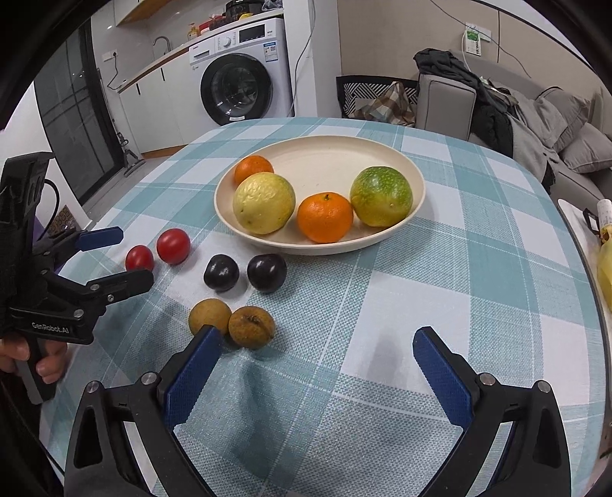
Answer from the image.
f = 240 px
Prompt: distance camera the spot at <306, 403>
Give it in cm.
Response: The camera is 11.2 cm from the spot at <306, 403>.

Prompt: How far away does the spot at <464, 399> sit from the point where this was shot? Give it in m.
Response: About 0.057 m.

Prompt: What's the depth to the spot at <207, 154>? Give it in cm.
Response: Its depth is about 34.0 cm.

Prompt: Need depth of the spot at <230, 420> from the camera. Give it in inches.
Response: 4.1 in, roughly.

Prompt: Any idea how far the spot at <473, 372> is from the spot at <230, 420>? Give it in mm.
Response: Close to 124 mm.

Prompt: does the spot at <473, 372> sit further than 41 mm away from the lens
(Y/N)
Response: Y

